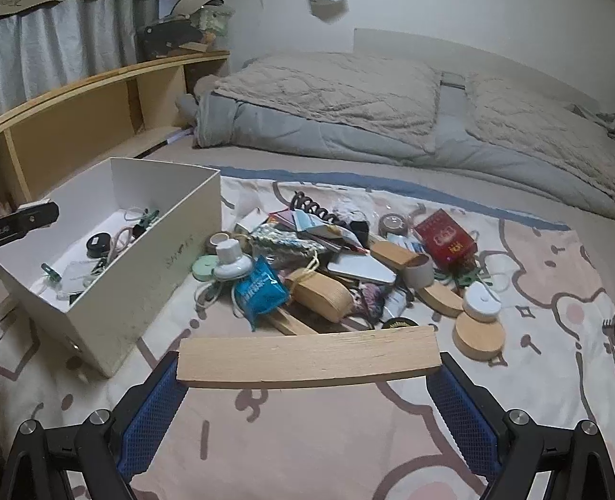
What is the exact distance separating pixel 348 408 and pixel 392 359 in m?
0.18

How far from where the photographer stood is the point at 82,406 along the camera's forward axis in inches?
8.23

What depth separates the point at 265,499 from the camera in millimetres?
166

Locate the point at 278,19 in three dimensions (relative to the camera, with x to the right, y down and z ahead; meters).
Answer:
(-0.122, -0.990, 0.967)

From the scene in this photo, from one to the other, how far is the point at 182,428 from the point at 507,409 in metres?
0.32

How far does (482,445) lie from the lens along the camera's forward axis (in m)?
0.06

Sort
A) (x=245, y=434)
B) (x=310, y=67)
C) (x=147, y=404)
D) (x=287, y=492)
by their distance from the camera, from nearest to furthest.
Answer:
1. (x=147, y=404)
2. (x=287, y=492)
3. (x=245, y=434)
4. (x=310, y=67)

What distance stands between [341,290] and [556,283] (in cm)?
38.7

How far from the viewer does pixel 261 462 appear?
0.19 metres

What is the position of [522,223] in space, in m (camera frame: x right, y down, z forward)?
(0.421, -0.060, 0.464)

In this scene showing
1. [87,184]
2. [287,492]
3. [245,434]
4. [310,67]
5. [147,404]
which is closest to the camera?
[147,404]

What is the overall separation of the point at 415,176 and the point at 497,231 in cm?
30.4

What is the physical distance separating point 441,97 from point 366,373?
106.5cm

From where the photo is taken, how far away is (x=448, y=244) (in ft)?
1.23

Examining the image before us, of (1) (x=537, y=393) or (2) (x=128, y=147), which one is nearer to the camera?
(1) (x=537, y=393)

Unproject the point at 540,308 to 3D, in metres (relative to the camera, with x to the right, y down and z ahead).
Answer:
(0.337, 0.076, 0.319)

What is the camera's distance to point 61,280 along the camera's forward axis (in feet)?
1.11

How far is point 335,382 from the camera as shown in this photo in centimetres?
9.3

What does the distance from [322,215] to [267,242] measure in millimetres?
117

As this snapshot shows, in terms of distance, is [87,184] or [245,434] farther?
[87,184]

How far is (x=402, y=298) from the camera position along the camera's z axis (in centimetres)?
34.1

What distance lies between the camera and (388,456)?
0.20 m

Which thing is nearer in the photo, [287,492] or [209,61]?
[287,492]
